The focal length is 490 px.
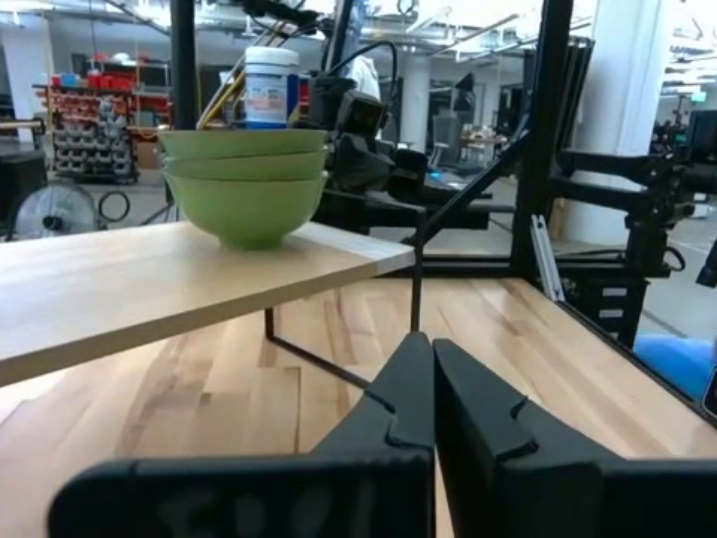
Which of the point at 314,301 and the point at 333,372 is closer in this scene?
the point at 333,372

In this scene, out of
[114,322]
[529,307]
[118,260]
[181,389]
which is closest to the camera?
[114,322]

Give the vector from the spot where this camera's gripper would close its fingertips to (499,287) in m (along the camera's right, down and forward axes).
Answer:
(0.197, 0.009, 0.615)

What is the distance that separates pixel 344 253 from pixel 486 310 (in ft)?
1.10

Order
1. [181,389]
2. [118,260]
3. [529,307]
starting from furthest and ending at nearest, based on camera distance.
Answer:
[529,307]
[181,389]
[118,260]

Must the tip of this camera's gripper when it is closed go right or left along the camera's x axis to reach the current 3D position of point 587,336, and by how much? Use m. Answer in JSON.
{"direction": "right", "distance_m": 0.262}

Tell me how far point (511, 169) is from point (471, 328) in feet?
1.01

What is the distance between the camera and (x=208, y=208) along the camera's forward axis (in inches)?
13.18

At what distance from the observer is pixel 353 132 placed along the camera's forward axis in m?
0.59

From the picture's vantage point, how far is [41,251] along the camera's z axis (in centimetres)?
34.3

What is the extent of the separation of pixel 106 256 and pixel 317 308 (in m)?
0.33

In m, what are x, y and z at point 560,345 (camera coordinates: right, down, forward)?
(0.235, 0.090, 0.545)

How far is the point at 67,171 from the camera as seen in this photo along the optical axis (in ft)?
13.61

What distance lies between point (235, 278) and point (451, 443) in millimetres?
235

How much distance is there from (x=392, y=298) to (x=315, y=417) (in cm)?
29.4

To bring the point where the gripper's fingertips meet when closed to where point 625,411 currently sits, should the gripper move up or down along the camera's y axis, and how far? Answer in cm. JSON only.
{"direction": "down", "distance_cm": 10.7}

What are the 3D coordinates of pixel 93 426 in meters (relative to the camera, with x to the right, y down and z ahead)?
(-0.209, 0.125, 0.395)

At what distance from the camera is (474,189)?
76.2cm

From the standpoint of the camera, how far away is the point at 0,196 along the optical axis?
10.330 feet

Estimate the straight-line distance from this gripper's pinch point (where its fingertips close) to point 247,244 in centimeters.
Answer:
27.2

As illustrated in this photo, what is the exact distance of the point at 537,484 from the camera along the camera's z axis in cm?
4.9

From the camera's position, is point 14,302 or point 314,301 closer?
point 14,302

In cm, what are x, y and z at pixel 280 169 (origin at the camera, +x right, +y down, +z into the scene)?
(-5.2, -6.6, 32.7)

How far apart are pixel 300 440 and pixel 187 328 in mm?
172

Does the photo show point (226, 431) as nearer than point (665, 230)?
Yes

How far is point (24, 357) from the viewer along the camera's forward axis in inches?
8.26

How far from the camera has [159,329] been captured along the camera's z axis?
0.799ft
